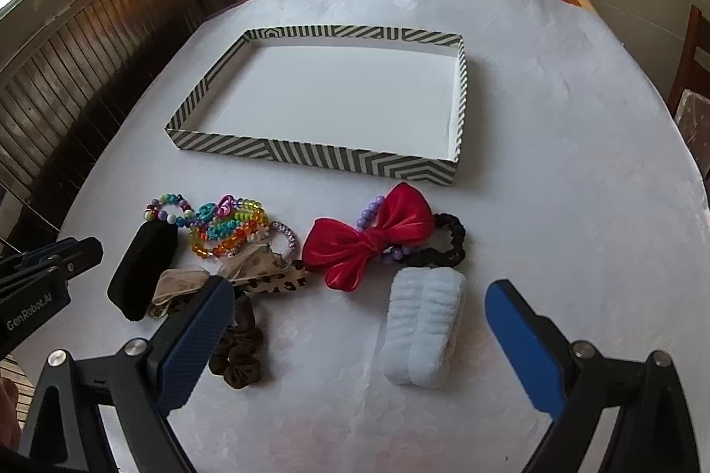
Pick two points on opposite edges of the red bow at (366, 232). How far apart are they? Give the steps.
Physical span: about 10.3 cm
Edges: (313, 269), (421, 195)
Apparent span = sqrt((421 - 313)^2 + (269 - 195)^2) = 131 px
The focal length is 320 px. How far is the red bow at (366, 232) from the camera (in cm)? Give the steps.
Depth = focal length * physical span / apparent span = 320 * 10.3 / 131 = 25.2 cm
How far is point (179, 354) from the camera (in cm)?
6.9
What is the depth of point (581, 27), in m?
0.384
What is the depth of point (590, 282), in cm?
21.6
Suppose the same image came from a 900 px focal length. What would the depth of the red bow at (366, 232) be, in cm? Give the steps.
Depth = focal length * physical span / apparent span = 900 * 10.3 / 131 = 70.8 cm
